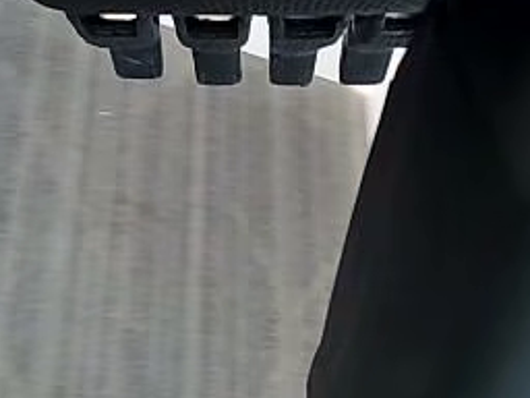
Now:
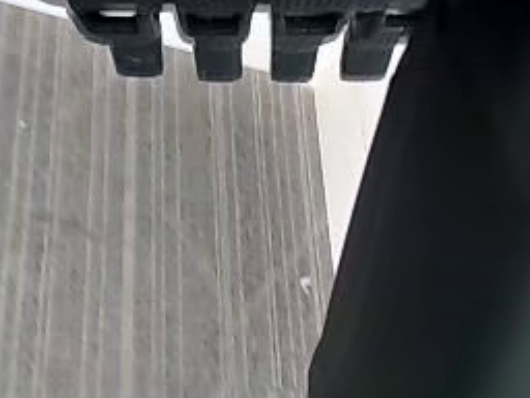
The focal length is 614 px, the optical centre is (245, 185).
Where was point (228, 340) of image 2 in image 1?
[283, 326]
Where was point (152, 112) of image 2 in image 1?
[219, 110]
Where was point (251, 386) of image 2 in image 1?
[303, 370]
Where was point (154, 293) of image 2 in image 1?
[218, 277]
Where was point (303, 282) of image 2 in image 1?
hidden
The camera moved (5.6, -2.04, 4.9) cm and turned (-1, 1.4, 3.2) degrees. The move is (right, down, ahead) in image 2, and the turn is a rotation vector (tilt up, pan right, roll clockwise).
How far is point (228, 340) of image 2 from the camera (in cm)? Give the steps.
In image 1: (283, 326)
Lens distortion: small
Without the rotation = (283, 326) rotated by (1, -1.4, -3.2) degrees = (275, 313)
Disparity in x = 275 - 228 = 47 px
Pixels from centre = 275 - 245 = 30 px
Depth = (focal length * move right - pixels from centre * move ahead) / disparity = (614 * 5.6 - 30 * 4.9) / 47 = (3438.4 - 147) / 47 = 3291.4 / 47 = 70.0 cm
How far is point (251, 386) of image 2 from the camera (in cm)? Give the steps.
In image 1: (303, 370)
Lens distortion: small
Without the rotation = (303, 370) rotated by (1, -1.4, -3.2) degrees = (298, 355)
Disparity in x = 298 - 251 = 47 px
Pixels from centre = 298 - 245 = 53 px
Depth = (focal length * move right - pixels from centre * move ahead) / disparity = (614 * 5.6 - 53 * 4.9) / 47 = (3438.4 - 259.7) / 47 = 3178.7 / 47 = 67.6 cm
